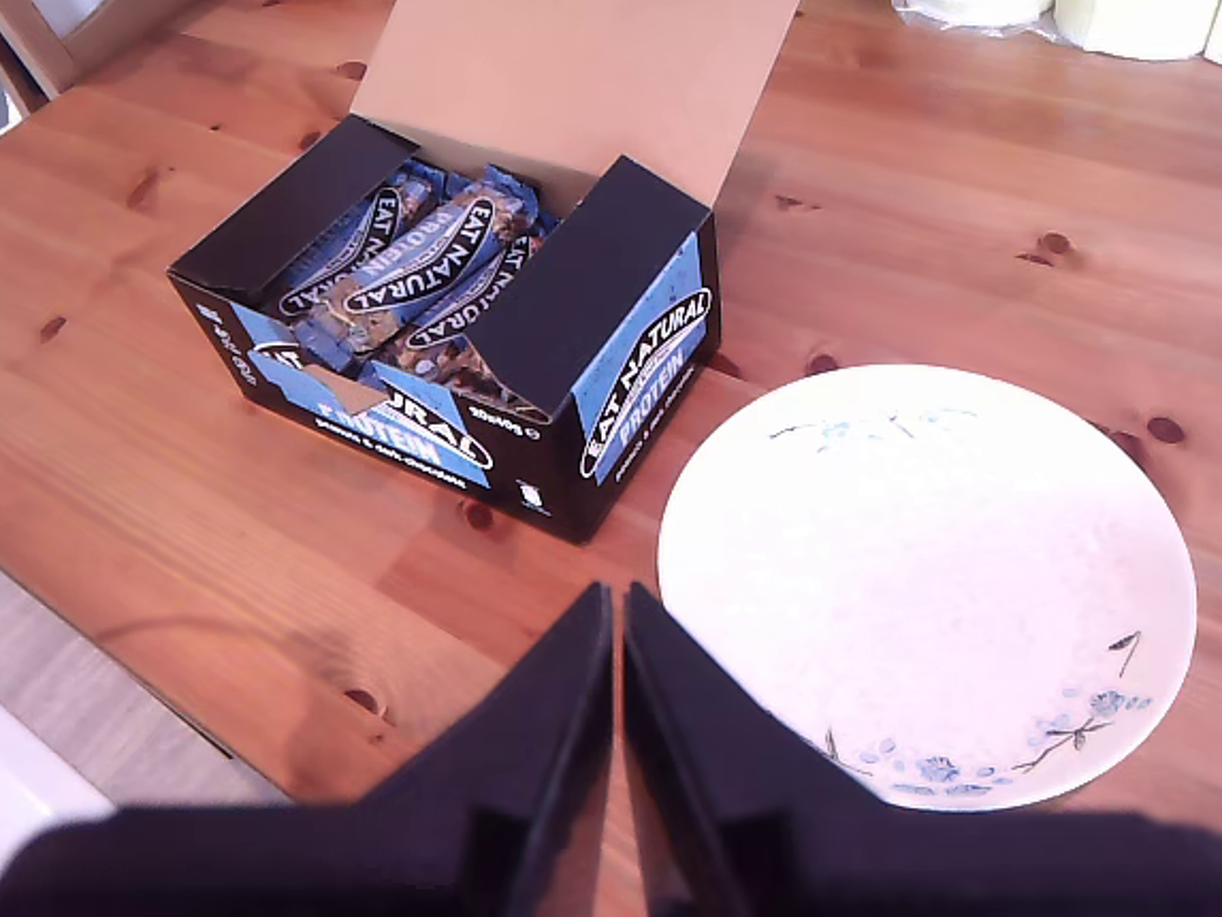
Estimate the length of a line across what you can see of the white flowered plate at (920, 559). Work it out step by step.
Actual size ≈ 19.1 cm
Opposite edges: (738, 414), (1144, 739)
Apparent size = √((1144 − 738)² + (739 − 414)²) = 520 px
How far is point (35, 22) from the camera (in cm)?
77.9
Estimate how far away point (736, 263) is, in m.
0.542
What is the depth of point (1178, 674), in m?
0.325
